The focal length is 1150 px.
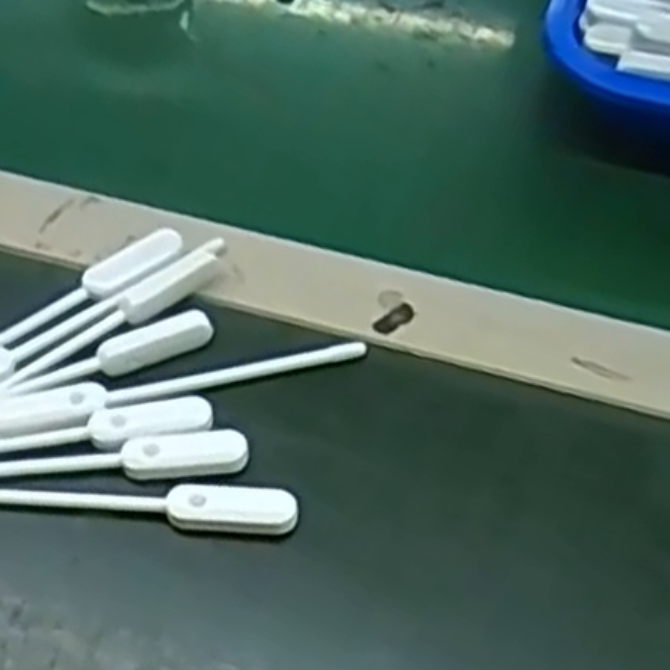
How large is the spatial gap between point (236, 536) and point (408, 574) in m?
0.06

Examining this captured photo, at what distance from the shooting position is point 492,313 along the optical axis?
1.510ft

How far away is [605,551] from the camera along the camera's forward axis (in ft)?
1.30

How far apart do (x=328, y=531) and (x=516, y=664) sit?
0.08 meters

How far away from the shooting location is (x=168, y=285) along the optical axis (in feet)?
1.48

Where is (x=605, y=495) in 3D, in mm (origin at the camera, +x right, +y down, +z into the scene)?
(94, 56, 411)

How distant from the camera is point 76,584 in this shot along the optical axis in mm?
377

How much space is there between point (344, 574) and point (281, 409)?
7.0 cm

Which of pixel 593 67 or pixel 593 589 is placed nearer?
pixel 593 589

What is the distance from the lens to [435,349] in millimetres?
450

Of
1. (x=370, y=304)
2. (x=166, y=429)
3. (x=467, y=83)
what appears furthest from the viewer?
(x=467, y=83)

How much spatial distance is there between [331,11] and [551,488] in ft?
0.93

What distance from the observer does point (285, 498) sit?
1.293ft

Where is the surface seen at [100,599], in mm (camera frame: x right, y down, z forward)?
(-78, 88, 375)

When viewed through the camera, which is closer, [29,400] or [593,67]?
[29,400]

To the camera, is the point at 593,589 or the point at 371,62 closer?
the point at 593,589

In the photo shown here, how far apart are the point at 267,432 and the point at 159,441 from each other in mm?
41

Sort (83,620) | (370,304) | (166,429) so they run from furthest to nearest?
(370,304) → (166,429) → (83,620)

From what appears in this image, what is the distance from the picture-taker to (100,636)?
1.205 feet

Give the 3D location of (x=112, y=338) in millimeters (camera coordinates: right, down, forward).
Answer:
(-84, 1, 430)

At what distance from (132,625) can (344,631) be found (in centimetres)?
7.0

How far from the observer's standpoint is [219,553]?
0.39 metres

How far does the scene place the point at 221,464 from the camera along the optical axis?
0.40 m
